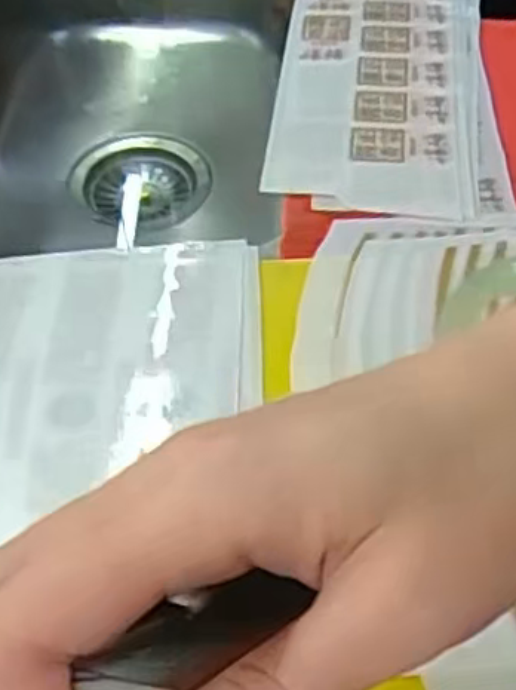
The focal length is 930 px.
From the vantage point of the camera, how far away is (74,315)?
46.1 centimetres

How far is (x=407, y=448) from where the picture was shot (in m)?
0.17

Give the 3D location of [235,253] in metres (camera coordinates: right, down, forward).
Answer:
(-0.011, -0.047, 0.480)

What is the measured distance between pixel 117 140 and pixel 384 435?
1.884 feet

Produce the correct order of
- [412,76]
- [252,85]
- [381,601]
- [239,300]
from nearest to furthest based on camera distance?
[381,601] → [239,300] → [412,76] → [252,85]

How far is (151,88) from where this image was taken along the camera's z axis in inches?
29.07

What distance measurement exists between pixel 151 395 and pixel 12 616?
9.98 inches

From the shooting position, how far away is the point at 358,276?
48.4 cm

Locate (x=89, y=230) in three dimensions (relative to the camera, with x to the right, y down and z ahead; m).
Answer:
(-0.118, -0.080, 0.666)

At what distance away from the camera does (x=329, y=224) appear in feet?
1.64

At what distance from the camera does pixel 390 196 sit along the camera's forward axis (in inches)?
20.13

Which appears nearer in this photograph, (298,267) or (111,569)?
(111,569)

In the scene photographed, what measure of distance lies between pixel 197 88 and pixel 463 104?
0.797 feet

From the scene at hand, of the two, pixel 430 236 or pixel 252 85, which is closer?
pixel 430 236

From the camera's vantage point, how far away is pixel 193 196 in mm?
670

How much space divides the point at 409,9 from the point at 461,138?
0.514ft

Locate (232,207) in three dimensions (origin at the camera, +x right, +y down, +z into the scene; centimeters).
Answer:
(-1.7, -9.6, 65.2)

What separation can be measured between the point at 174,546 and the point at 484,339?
82 mm

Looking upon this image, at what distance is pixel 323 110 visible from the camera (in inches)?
22.77

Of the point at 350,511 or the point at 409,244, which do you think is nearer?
the point at 350,511

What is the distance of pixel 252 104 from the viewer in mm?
719

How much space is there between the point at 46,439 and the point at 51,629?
25.1 cm

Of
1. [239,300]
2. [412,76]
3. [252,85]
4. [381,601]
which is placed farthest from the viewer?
[252,85]
